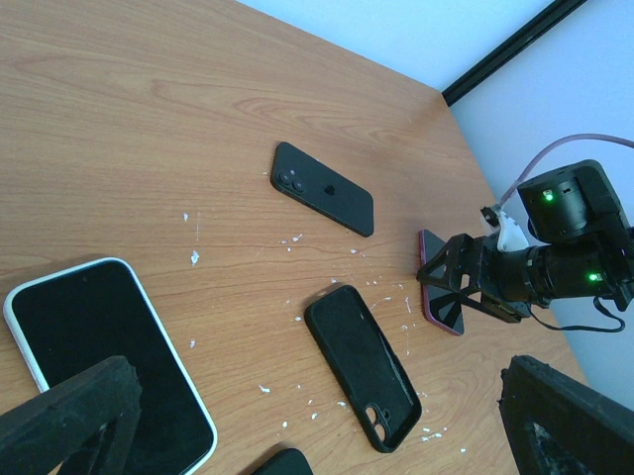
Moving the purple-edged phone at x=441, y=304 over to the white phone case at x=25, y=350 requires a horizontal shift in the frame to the left.
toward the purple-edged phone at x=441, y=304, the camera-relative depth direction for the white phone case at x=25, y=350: farther
